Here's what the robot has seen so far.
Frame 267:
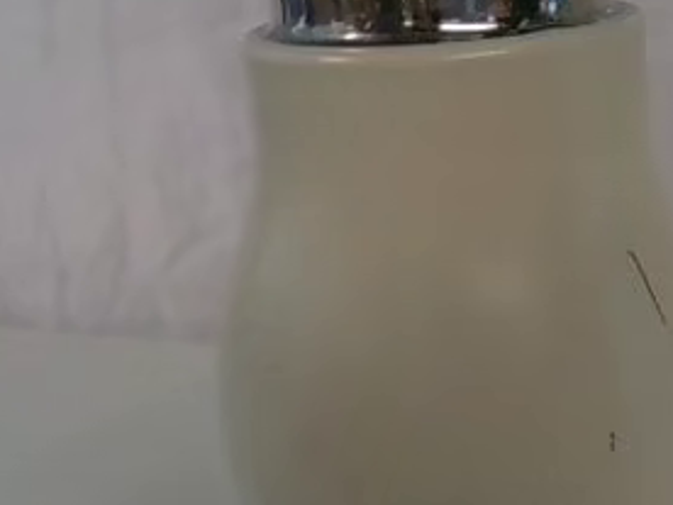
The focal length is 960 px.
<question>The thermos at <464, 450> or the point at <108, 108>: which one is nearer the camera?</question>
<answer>thermos at <464, 450></answer>
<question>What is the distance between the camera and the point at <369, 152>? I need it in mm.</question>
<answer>107</answer>
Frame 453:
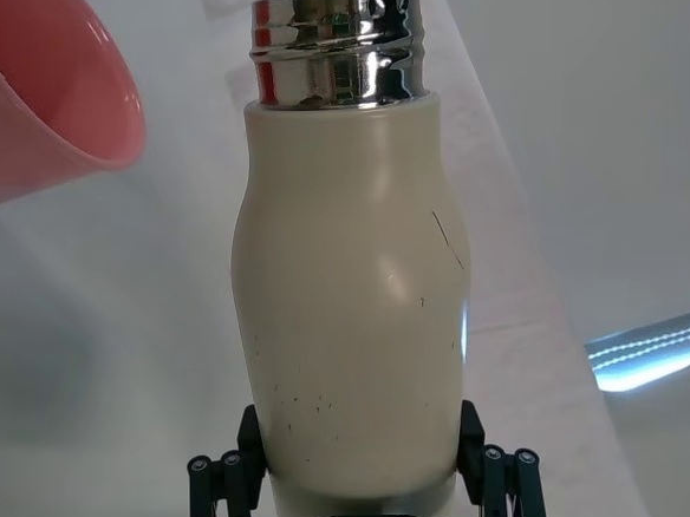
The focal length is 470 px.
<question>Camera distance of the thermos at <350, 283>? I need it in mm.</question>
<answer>111</answer>
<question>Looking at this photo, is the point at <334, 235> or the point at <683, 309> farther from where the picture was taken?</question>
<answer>point at <683, 309></answer>
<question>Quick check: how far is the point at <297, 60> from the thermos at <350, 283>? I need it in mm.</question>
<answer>51</answer>
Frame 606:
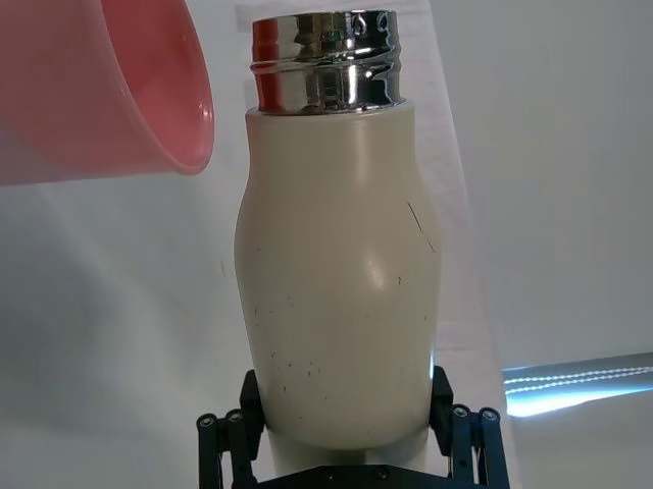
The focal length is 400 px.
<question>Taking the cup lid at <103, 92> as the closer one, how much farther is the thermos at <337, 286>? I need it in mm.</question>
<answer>24</answer>
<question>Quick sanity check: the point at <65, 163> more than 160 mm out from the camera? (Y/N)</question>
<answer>N</answer>
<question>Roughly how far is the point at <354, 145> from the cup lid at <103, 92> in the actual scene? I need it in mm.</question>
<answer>57</answer>
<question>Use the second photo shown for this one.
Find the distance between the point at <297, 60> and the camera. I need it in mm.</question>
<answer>100</answer>
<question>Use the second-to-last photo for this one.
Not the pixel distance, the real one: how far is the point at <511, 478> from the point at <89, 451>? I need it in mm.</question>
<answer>165</answer>
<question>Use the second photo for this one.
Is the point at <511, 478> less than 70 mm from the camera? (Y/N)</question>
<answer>N</answer>
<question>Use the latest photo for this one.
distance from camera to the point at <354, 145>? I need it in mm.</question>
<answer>98</answer>
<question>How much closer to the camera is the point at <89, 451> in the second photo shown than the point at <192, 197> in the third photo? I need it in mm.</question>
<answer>146</answer>
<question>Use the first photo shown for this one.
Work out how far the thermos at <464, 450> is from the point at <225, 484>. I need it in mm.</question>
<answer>310</answer>
